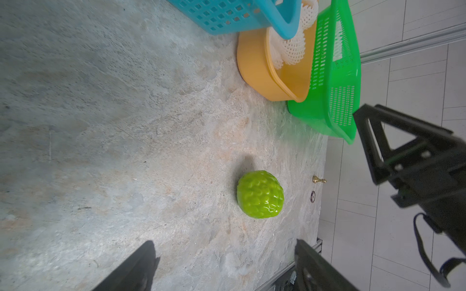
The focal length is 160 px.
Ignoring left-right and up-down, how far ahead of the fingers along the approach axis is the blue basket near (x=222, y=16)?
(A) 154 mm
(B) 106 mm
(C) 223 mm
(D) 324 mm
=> (A) 154 mm
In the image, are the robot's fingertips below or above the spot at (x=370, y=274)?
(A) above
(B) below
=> (A) above
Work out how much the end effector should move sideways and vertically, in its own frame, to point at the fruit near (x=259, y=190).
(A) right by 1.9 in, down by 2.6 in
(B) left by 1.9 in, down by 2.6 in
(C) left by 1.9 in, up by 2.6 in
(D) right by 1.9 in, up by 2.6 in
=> (A) right by 1.9 in, down by 2.6 in
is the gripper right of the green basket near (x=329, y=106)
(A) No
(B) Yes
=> (A) No
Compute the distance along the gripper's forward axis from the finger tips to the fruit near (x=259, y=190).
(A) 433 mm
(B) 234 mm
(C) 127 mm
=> (C) 127 mm
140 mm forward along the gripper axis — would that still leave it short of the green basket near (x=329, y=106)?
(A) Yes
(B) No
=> (A) Yes
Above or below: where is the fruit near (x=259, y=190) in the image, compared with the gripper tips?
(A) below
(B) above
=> (B) above
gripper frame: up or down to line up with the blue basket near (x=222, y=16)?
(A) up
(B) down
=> (A) up
